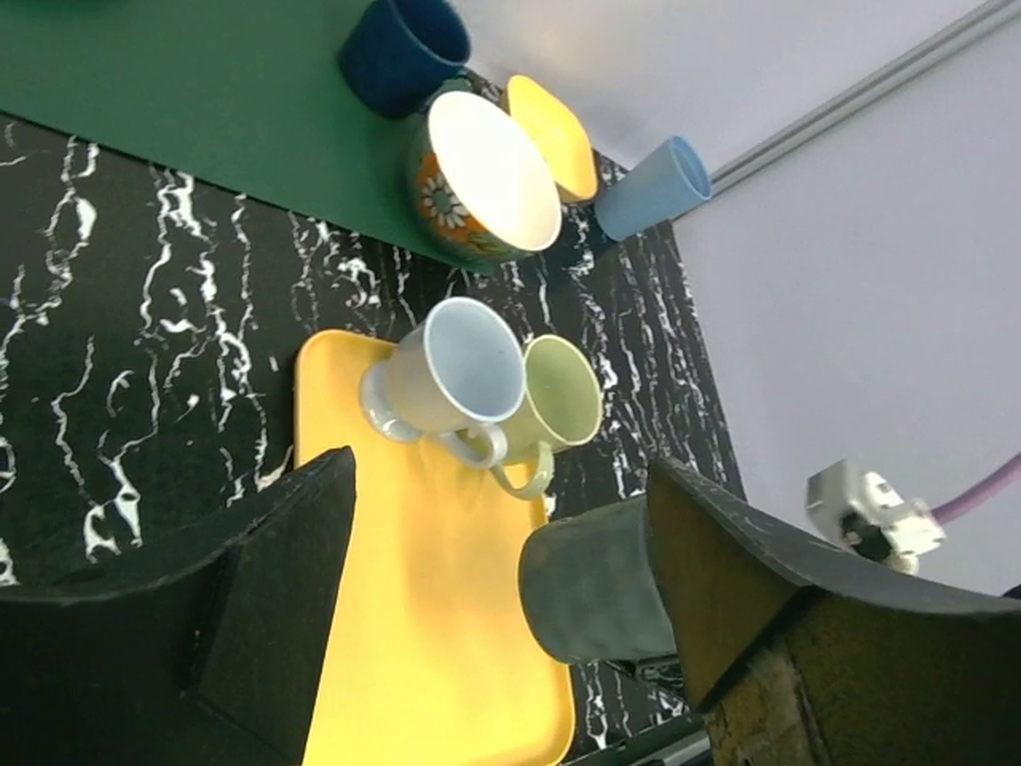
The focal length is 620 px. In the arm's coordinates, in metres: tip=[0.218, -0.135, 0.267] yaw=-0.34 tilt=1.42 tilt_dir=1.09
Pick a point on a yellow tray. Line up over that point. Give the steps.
Yellow tray: at (437, 677)
Going straight down, the gripper lands at: (161, 601)
Gap right in the picture ≈ 0.180 m
Gap up in the picture ≈ -0.025 m
Picture right, in the arm's axes = (cos(yaw), sin(yaw)) = (cos(-0.34), sin(-0.34)) = (0.943, -0.333)
Picture up, in the arm's axes = (-sin(yaw), cos(yaw)) = (0.333, 0.943)
Move = gap right × picture right + gap up × picture up = 0.180 × (0.943, -0.333) + (-0.025) × (0.333, 0.943) = (0.161, -0.084) m
New position = tip + move = (0.218, -0.135) + (0.161, -0.084) = (0.379, -0.219) m
Length of the move = √(0.161² + (-0.084)²) = 0.182 m
Already lined up (within 0.02 m)? 0.182 ≥ 0.02, so no
